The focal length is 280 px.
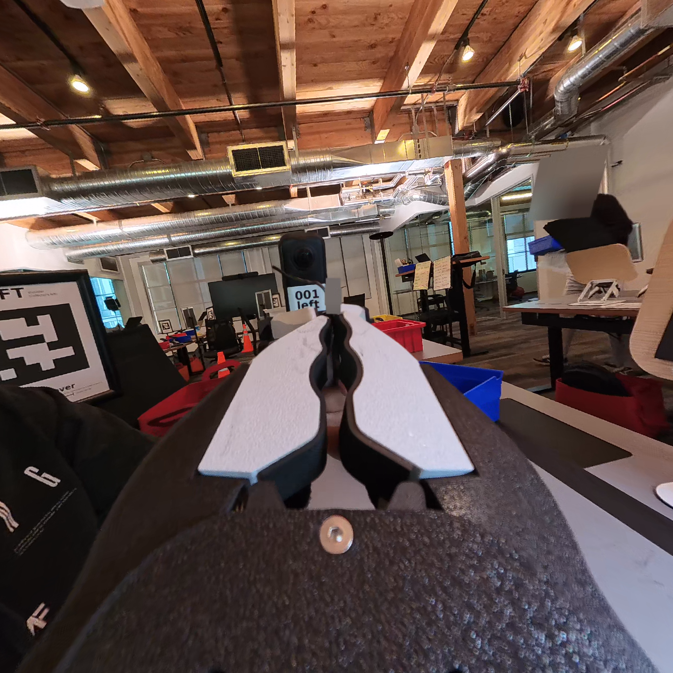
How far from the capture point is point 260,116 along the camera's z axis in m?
3.582

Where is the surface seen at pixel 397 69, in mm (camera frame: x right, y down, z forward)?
(655, -2856, 3025)

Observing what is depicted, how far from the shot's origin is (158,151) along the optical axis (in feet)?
12.299

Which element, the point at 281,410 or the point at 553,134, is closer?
the point at 281,410

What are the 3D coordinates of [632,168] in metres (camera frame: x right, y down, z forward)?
(3.917, -2.217, 3.732)

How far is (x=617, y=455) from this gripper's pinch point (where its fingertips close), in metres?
0.541

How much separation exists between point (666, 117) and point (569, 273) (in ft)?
9.338

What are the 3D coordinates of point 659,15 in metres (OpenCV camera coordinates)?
(2.362, -2.344, 2.062)

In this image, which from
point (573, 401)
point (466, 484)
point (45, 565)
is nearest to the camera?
point (466, 484)

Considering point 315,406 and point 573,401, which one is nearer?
point 315,406

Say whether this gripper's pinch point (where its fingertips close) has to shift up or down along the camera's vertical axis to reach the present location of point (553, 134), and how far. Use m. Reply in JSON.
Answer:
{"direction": "up", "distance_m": 2.968}

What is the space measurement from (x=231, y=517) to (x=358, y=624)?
0.086ft

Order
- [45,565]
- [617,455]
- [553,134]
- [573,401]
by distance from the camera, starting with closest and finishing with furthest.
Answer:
[45,565] < [617,455] < [573,401] < [553,134]

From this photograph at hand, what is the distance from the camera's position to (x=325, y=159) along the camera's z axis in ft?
11.483

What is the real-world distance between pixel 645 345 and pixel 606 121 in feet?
18.880

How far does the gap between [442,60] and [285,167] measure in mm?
2165

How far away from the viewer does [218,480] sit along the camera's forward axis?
0.062 metres

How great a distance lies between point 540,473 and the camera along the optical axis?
41.6 centimetres

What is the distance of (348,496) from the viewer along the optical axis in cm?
43.1

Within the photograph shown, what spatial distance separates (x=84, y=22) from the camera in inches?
87.03

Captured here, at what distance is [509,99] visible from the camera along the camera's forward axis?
10.751ft

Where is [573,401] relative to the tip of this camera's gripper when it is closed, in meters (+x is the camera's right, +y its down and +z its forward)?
(1.431, 0.398, 1.557)

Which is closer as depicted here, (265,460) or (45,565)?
(265,460)

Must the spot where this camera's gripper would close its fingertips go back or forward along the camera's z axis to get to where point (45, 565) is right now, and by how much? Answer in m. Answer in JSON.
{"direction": "forward", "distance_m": 0.128}

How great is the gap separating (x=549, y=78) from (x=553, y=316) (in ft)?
13.758

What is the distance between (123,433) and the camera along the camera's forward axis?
38.7 cm
